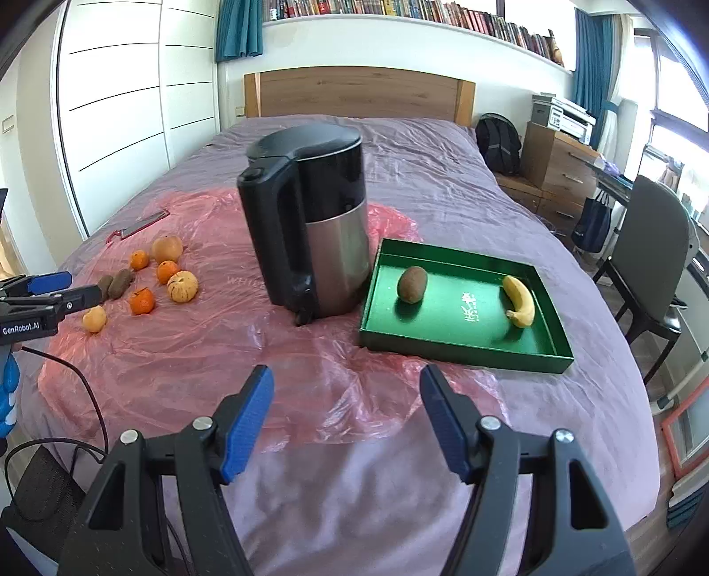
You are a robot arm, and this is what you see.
What depth would a depth sensor at the camera report for the surface at (476,469)? Reply in plain English.
Seen from the camera, the surface at (476,469) lies at a depth of 5.9cm.
Depth check: which is nearer the camera, the surface at (529,283) or the surface at (502,118)? Reply in plain English.
Checking the surface at (529,283) against the surface at (502,118), the one with less depth is the surface at (529,283).
What's the depth of the surface at (455,250) in this frame? Reply in plain English.
Judging by eye, the surface at (455,250) is 44.3cm from the camera.
how far away is the surface at (399,316) from the camera in this shot
Reply in plain English.
The distance between the lens and the surface at (399,316) is 36.7cm.
Compute the depth of the surface at (271,504) in camera coordinates. Reply in plain English.
From the viewpoint of this photo, the surface at (271,504) is 19.1cm away.
